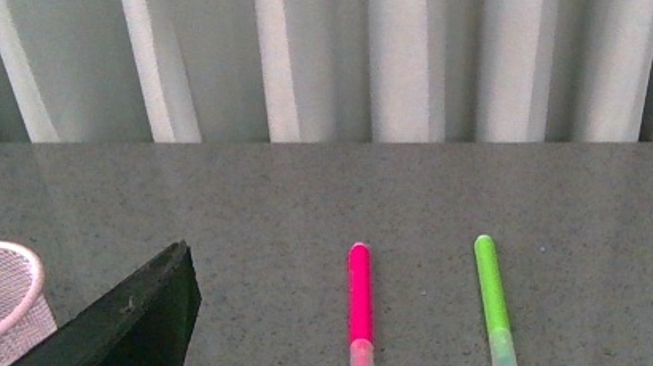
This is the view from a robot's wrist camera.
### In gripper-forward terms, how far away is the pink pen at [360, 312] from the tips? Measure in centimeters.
23.7cm.

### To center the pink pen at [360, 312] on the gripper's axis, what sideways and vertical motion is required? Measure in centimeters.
3.3cm left / 26.3cm down.

